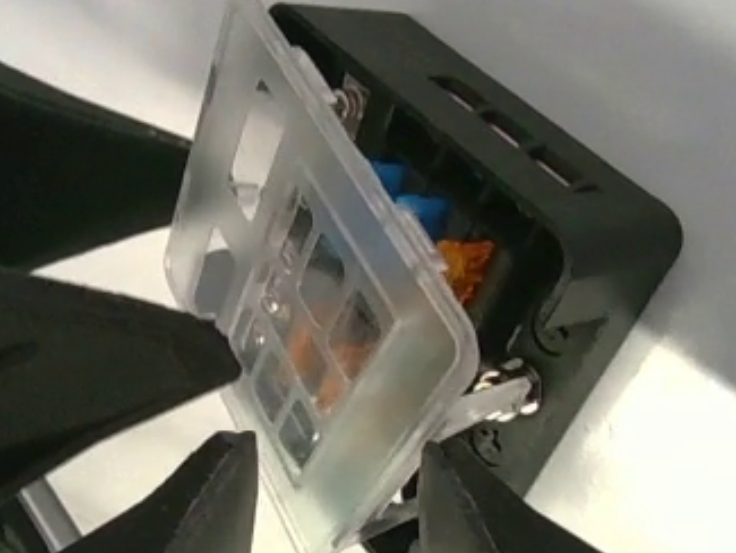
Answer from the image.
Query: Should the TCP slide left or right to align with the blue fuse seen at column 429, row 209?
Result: Right, as far as I can tell.
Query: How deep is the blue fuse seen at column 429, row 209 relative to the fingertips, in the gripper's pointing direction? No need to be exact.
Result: Around 4 centimetres to go.
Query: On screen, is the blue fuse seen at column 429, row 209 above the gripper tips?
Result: Yes.
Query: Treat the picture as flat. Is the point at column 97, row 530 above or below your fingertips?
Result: In the picture, the point at column 97, row 530 is below the fingertips.
